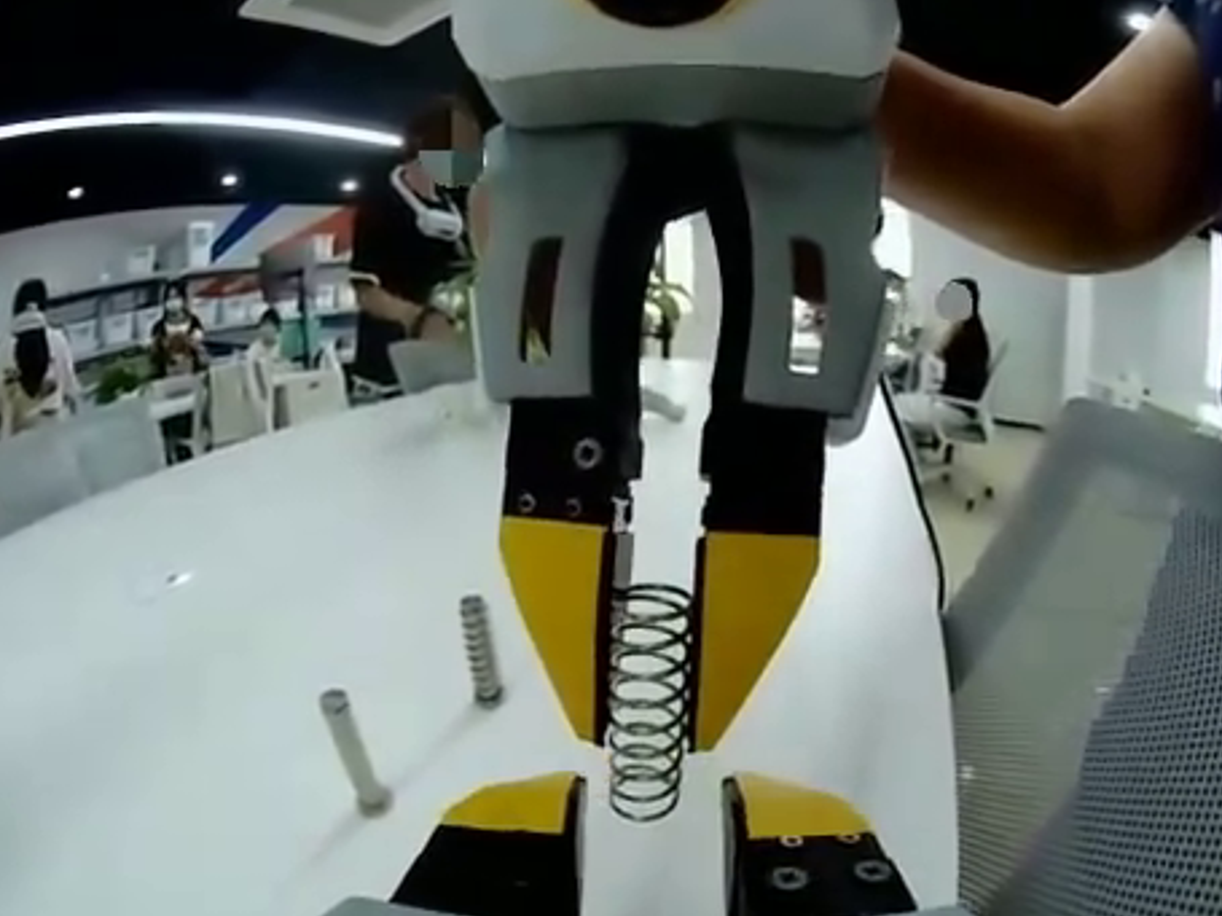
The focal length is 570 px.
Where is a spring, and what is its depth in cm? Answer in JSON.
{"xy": [648, 689], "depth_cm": 10.9}
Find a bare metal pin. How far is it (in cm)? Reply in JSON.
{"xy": [353, 750], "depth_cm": 18.1}
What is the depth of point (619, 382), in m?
0.110
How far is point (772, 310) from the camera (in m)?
0.102
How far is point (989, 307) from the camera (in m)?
4.285
